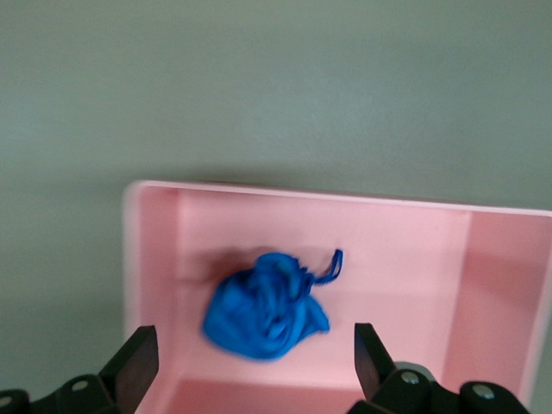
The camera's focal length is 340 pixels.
**Question:** Not the pixel distance, the real one: how far is the spot at pixel (220, 77) from the wad @ (263, 306)?
**Answer:** About 0.219 meters

**Question:** What is the depth value of the spot at pixel (274, 22)?
**Answer:** About 0.303 meters

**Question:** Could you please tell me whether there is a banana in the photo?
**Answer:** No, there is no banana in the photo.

**Question:** Tell me the distance between the camera and the wad @ (263, 306).
**Answer:** About 0.313 meters

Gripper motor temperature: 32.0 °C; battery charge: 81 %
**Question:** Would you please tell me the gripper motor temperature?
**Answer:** The gripper motor temperature is 32.0 °C.

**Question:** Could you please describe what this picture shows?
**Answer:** A crumpled blue fabric item with a loop of cord lies in a pink container on a grey-green surface, with two black gripper fingers at the bottom edge.

